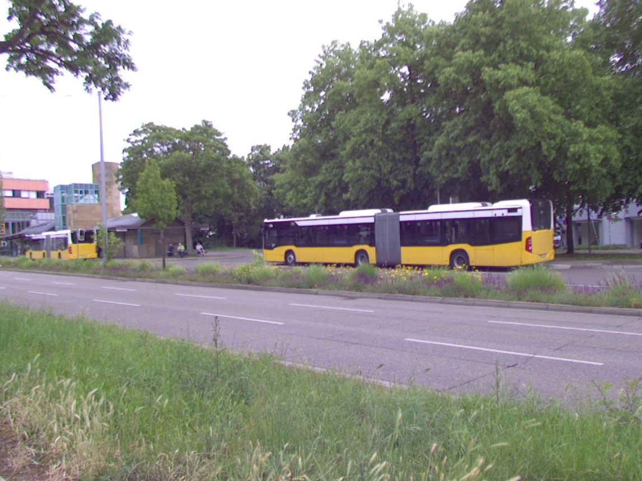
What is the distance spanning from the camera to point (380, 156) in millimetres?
31726

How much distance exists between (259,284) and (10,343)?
14.2 metres

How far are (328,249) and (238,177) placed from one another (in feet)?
87.0

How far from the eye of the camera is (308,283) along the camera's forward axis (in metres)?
19.8

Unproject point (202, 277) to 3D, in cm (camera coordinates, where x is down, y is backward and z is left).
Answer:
(161, -2471, 524)

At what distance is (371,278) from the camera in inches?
745

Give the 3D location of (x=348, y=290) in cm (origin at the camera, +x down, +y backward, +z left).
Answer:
(165, -1899, -93)

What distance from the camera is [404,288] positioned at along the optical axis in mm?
17298

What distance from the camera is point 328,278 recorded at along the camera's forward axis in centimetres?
1960

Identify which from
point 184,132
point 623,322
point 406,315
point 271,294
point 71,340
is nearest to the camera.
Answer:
point 71,340

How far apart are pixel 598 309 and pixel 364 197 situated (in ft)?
73.0

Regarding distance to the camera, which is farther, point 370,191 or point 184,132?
point 184,132

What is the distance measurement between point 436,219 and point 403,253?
2.57 m

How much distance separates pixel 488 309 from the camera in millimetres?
14053

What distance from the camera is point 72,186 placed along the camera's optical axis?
68.3 metres

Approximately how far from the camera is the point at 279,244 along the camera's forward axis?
34.8 meters

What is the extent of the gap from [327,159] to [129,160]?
21644 mm

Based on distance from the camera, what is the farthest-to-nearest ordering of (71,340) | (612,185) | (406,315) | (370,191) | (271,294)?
(370,191)
(612,185)
(271,294)
(406,315)
(71,340)

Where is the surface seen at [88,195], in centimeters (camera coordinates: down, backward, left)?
(-552, -6936, 2886)

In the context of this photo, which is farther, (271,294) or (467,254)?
(467,254)

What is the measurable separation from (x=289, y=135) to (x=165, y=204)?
12607mm

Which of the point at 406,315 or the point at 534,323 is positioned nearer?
the point at 534,323

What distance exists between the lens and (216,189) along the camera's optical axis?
1964 inches
